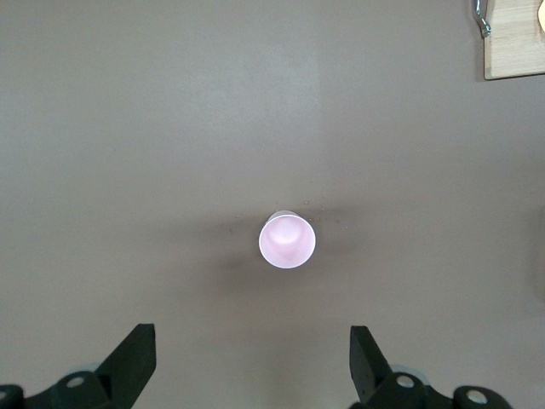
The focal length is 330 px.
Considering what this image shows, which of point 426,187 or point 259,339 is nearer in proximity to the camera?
point 426,187

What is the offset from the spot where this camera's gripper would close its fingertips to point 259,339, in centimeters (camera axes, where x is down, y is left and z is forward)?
(16.5, 1.7, 40.6)

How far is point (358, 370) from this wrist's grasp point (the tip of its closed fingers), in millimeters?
53

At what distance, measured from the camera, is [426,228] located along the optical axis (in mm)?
540

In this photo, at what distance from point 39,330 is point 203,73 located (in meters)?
0.503

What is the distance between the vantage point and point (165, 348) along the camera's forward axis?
56.8 centimetres

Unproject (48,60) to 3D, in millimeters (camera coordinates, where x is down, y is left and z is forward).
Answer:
(-212, 326, 471)

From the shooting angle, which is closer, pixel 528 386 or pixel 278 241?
pixel 278 241

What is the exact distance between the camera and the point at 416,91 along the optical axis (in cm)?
49.6

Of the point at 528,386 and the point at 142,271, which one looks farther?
the point at 528,386

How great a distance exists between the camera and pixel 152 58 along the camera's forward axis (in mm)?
475

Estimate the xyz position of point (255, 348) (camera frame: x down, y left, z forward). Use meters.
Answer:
(0.245, 0.034, 0.574)

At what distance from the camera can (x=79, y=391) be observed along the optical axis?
0.099 metres

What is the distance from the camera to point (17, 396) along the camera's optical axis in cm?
9.7

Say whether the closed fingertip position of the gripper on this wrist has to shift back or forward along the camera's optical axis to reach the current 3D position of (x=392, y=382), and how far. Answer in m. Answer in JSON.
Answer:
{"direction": "back", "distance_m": 0.060}

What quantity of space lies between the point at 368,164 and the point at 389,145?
4.4 cm

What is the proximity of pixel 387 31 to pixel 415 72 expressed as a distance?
7.3cm

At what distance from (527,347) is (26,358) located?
2.891 feet

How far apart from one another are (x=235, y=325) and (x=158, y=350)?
5.56 inches

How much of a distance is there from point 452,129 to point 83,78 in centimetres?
55.9

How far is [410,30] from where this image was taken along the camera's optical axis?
47.9 centimetres

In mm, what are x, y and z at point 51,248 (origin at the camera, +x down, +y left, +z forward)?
(64, 359, 526)

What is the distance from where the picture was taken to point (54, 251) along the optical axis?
527mm

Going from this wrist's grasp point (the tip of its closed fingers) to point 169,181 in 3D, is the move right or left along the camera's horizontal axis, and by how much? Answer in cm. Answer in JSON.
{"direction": "left", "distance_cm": 15.3}

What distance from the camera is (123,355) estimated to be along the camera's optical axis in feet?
0.397
